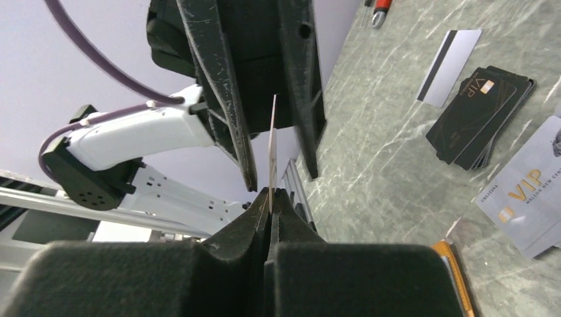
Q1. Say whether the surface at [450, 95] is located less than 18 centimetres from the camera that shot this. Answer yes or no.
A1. No

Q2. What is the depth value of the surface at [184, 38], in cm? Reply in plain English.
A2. The surface at [184, 38] sits 24.4 centimetres from the camera.

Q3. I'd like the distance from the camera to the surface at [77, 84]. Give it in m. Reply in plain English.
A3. The surface at [77, 84] appears at a camera distance of 0.655 metres.

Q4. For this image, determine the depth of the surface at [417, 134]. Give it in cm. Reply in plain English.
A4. The distance from the camera to the surface at [417, 134] is 34.6 centimetres.

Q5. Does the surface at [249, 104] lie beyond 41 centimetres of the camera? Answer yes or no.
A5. No

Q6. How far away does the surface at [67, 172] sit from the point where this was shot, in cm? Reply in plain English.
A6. Looking through the camera, the surface at [67, 172] is about 35.5 centimetres away.

